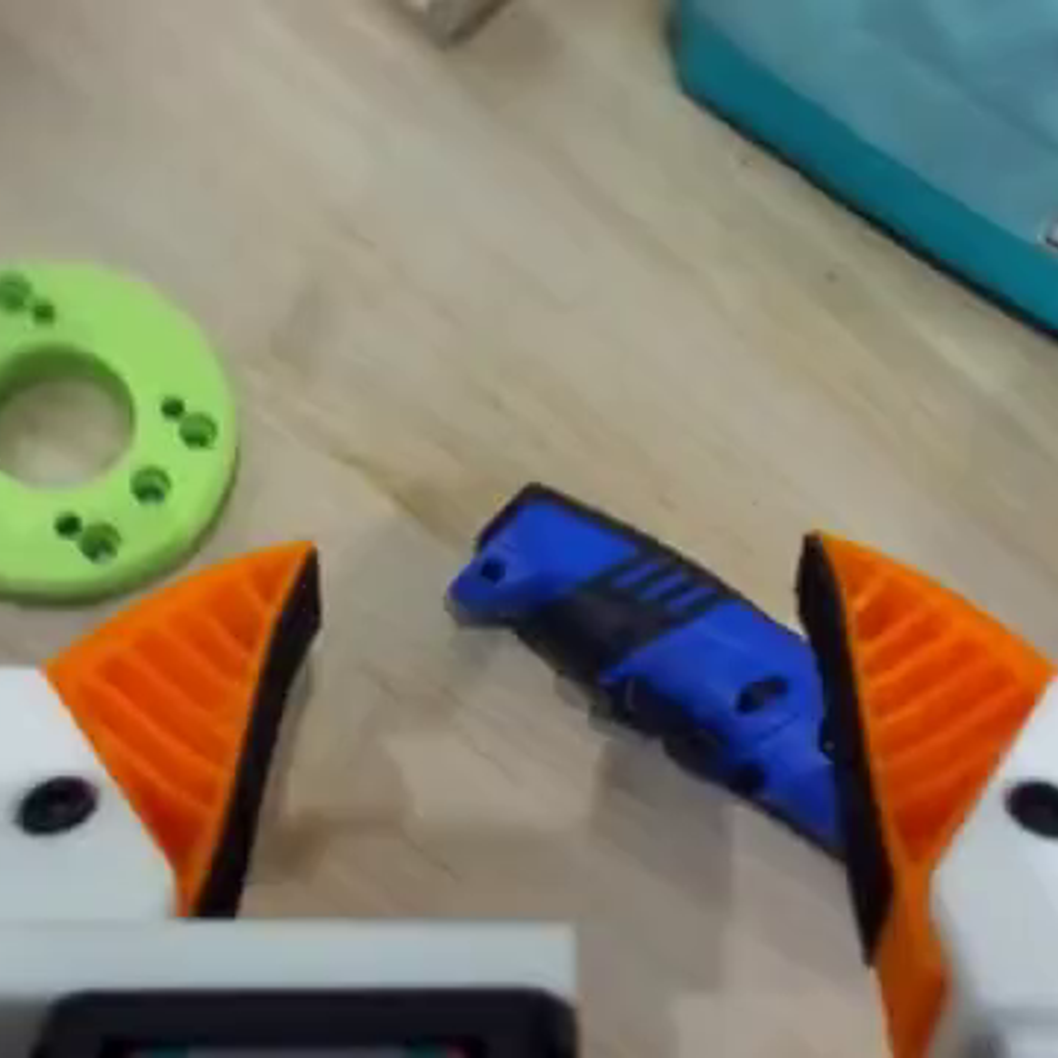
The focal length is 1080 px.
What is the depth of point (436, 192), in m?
0.353
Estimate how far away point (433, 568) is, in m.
0.316
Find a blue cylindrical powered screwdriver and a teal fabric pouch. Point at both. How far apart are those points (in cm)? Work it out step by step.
Blue cylindrical powered screwdriver: pixel (662, 653), depth ~ 29.1 cm
Teal fabric pouch: pixel (988, 133), depth ~ 38.1 cm
Offset across the image ~ 21.5 cm
Depth offset = 38.1 - 29.1 = 9.0 cm
Distance = sqrt(offset across the image**2 + depth offset**2) = sqrt(21.5**2 + 9.0**2) = 23.3 cm
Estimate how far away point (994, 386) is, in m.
0.418
